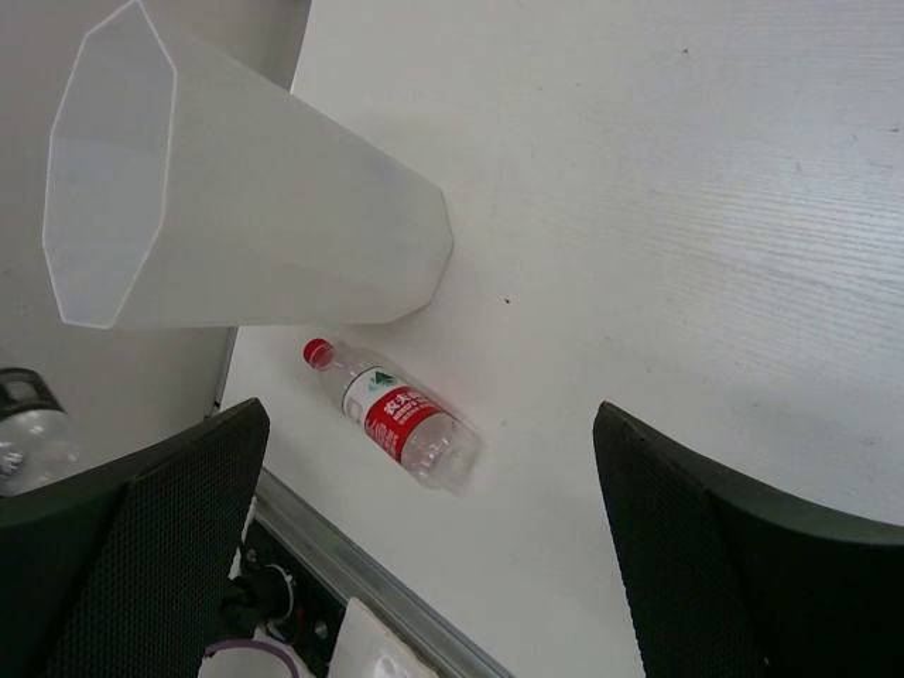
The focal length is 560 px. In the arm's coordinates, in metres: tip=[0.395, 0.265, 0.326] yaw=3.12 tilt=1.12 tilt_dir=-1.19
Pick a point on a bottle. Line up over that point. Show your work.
Bottle: at (415, 431)
Where the gripper would land: (716, 403)
Gap right in the picture ≈ -0.234 m
Gap up in the picture ≈ -0.028 m
Picture right, in the arm's axes = (cos(yaw), sin(yaw)) = (cos(3.12), sin(3.12)) = (-1.000, 0.022)
Picture up, in the arm's axes = (-sin(yaw), cos(yaw)) = (-0.022, -1.000)
Move = gap right × picture right + gap up × picture up = -0.234 × (-1.000, 0.022) + (-0.028) × (-0.022, -1.000) = (0.235, 0.023) m
New position = tip + move = (0.395, 0.265) + (0.235, 0.023) = (0.630, 0.288) m
Length of the move = √(0.235² + 0.023²) = 0.236 m
Lined up before moving (within 0.02 m)? 0.236 ≥ 0.02, so no
